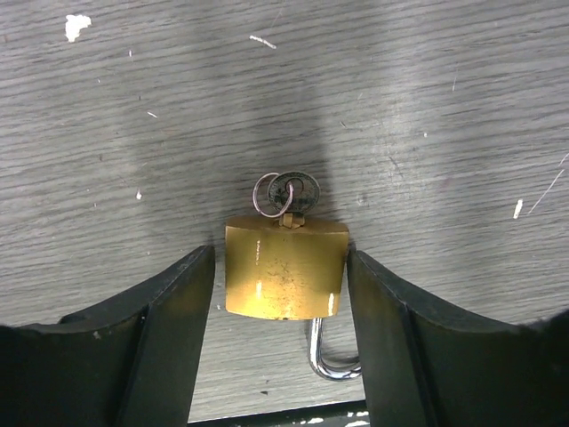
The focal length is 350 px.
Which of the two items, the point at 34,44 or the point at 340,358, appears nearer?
the point at 34,44

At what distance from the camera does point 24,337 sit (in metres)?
0.041

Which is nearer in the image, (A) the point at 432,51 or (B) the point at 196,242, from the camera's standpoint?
(A) the point at 432,51

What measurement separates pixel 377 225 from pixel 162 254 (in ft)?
0.307

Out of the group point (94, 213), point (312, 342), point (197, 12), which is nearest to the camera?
point (197, 12)

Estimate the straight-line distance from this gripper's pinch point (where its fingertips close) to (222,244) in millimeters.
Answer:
25

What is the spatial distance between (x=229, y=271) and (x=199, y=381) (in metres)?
0.041

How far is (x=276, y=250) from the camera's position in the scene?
0.430 ft

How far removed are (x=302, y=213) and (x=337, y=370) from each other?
0.287 feet

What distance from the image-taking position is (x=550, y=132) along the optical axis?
13.6cm

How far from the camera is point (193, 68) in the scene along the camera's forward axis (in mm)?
126

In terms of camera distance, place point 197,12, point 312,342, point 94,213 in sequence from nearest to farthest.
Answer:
point 197,12 → point 94,213 → point 312,342

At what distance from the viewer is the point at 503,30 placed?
0.123m

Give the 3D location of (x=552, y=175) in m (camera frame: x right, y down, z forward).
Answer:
(0.110, -0.016, 0.142)

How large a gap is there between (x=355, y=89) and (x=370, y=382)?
3.88 inches

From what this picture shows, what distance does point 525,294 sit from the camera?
16.2 cm

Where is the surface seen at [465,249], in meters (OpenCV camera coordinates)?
(0.080, 0.015, 0.153)

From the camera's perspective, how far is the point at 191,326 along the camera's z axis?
0.105m

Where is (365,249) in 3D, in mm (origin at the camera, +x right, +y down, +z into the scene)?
(35, 15, 152)

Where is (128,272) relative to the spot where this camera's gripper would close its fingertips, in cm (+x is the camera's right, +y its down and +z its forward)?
(-6.7, 0.9, 0.5)

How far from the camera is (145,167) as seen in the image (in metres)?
0.138

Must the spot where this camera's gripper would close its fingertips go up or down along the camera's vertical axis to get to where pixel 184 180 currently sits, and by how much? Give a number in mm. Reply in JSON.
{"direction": "up", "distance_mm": 31}

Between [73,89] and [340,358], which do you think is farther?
[340,358]

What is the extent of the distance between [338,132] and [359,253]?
4.7cm

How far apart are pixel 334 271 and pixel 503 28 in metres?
0.107

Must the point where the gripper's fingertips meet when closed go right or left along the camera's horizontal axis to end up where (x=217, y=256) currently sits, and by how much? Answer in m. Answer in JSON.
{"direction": "left", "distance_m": 0.027}

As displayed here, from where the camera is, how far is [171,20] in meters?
0.120
